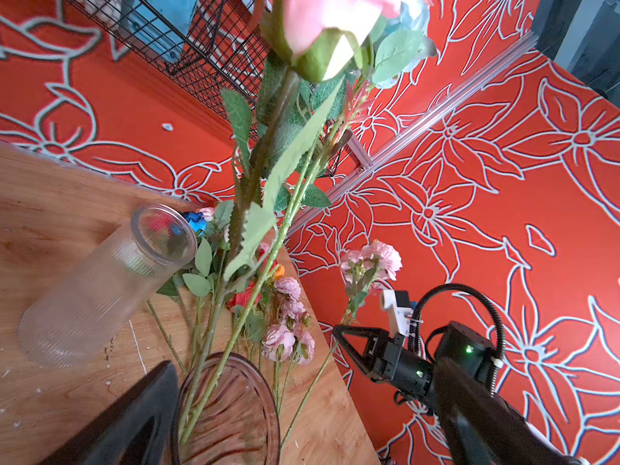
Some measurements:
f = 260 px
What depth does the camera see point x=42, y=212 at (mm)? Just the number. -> 356
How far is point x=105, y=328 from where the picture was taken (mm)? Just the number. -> 282
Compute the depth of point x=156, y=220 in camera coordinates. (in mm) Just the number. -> 253
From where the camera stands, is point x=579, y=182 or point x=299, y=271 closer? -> point x=579, y=182
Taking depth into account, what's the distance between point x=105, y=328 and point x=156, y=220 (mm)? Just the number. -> 133
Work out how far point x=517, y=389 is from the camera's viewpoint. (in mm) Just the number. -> 658
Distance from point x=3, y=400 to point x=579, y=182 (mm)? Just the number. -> 1071
